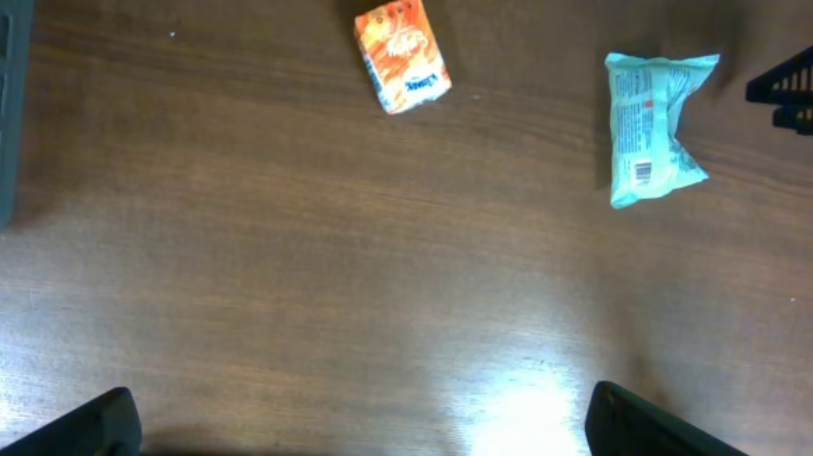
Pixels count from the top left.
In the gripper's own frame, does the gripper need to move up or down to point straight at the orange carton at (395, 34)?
up
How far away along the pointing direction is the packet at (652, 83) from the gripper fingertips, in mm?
321 millimetres
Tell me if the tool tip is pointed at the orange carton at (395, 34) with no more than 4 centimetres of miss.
nope
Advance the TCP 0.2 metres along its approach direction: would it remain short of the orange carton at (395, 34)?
yep
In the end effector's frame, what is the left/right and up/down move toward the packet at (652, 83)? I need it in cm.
right by 23.5 centimetres, up by 3.2 centimetres
